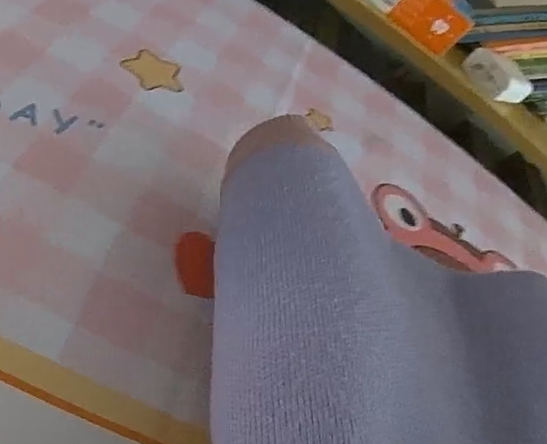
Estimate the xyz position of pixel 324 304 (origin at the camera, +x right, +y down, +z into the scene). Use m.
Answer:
(0.013, 0.021, 0.151)

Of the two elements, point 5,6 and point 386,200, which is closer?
point 5,6

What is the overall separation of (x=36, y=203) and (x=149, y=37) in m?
0.15

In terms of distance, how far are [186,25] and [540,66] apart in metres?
0.32

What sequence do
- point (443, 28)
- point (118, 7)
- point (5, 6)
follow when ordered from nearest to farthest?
point (5, 6)
point (118, 7)
point (443, 28)

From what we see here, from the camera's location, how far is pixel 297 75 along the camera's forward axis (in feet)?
1.28

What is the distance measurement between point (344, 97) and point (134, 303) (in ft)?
0.80

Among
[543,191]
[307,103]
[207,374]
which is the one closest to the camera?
[207,374]

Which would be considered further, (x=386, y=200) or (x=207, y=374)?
(x=386, y=200)

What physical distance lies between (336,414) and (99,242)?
0.14 metres

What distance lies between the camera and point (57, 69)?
27.4 cm

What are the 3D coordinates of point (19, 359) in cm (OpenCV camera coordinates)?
(-8.3, 4.1, 18.0)

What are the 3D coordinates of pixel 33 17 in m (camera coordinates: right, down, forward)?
(-0.126, -0.112, 0.290)

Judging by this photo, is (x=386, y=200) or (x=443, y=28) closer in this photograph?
(x=386, y=200)

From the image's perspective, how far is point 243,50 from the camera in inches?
14.73

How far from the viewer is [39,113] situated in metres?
0.25

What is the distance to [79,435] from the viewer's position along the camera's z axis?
17.5cm

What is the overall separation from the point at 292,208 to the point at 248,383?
0.06 meters

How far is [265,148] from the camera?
210 mm

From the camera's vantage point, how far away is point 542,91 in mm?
507

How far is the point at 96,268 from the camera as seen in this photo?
8.59 inches

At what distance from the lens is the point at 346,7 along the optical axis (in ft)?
1.46
